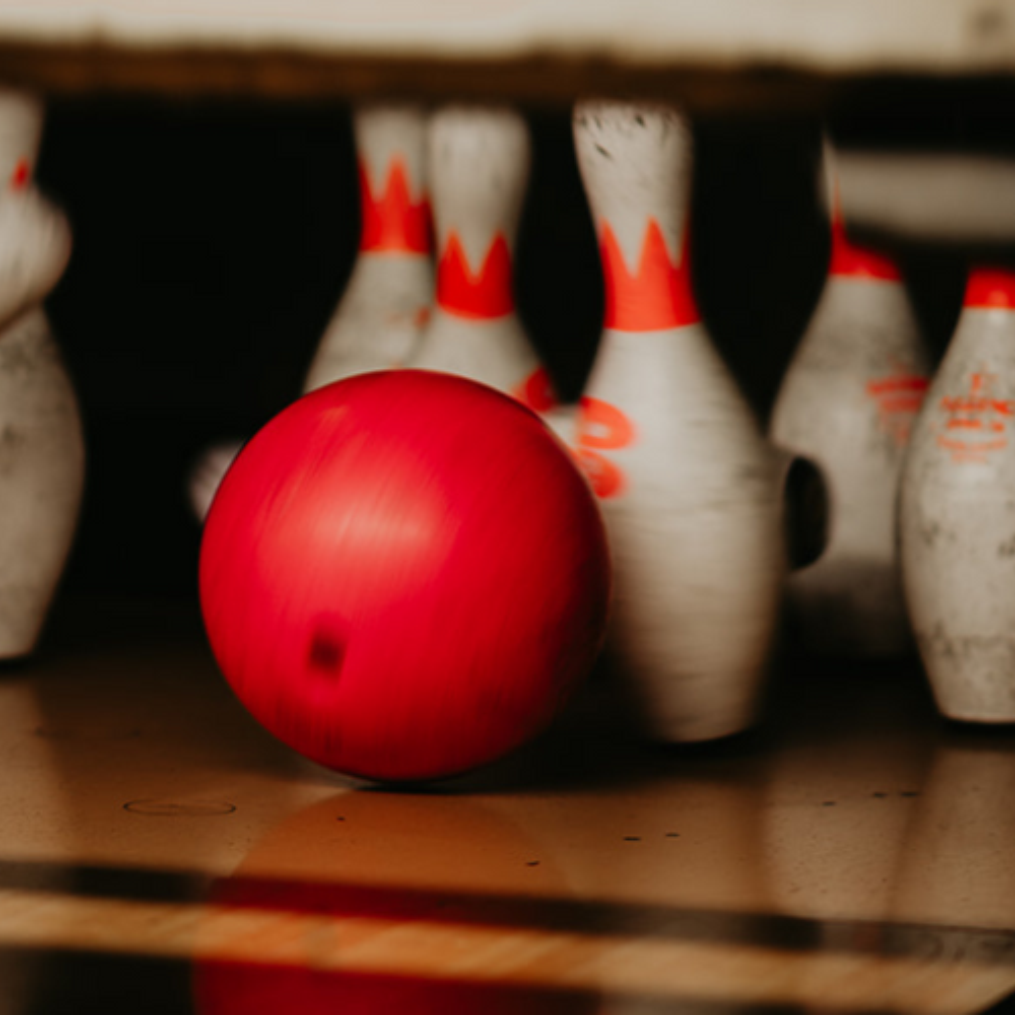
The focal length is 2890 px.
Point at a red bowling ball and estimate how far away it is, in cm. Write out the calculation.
Position in the image: (402, 577)
Edges: (252, 711), (557, 439)
Span in the image = sqrt((557 - 252)**2 + (711 - 439)**2) = 409 px
True span ~ 21.3 cm
Distance = focal length * true span / span in the image = 2890 * 21.3 / 409 = 150.5 cm
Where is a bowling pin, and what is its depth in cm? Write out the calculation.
Position in the image: (672, 443)
Edges: (618, 102), (715, 735)
Span in the image = sqrt((715 - 618)**2 + (735 - 102)**2) = 640 px
True span ~ 35.9 cm
Distance = focal length * true span / span in the image = 2890 * 35.9 / 640 = 162.1 cm
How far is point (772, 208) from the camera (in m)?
2.23
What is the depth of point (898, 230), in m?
0.75
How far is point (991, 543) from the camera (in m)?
1.66
